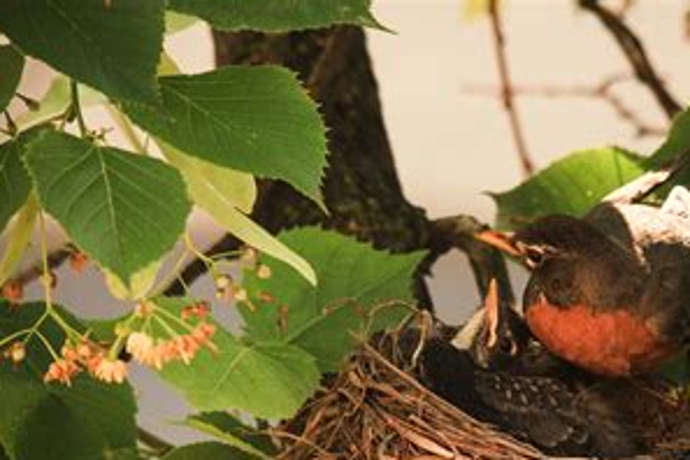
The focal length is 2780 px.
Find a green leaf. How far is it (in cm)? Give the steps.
Position in the image: (242, 124)
Opposite edges: (124, 105), (326, 147)
Apparent size = √((326 − 124)² + (147 − 105)²) = 206 px
Physical size ≈ 8.0 cm
Distance from the camera = focal length × physical size ÷ apparent size = 2780 × 8.0 ÷ 206 = 108.0 cm
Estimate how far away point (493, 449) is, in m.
1.243
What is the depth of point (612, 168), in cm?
142.3
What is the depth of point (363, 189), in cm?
146.0
